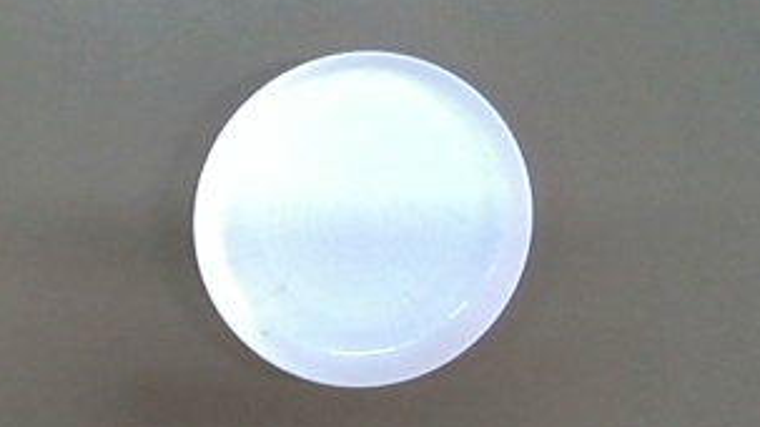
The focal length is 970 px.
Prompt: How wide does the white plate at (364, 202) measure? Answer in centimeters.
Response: 18.6 centimeters

